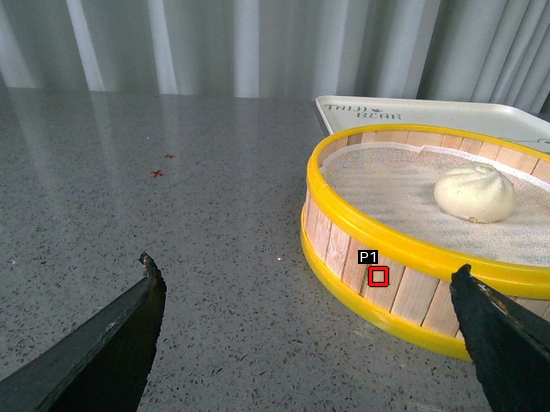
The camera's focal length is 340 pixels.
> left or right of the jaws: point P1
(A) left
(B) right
B
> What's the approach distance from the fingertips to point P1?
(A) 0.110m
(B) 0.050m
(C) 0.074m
C
